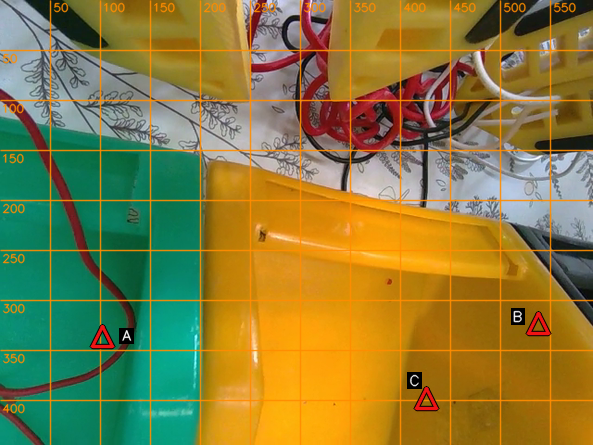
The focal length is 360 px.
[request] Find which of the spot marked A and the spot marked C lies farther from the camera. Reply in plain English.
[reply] The spot marked C is the farther one.
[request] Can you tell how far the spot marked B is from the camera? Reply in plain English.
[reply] Estimated at 4.6 inches.
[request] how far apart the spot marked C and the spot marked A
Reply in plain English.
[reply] Around 5.1 inches, point to point.
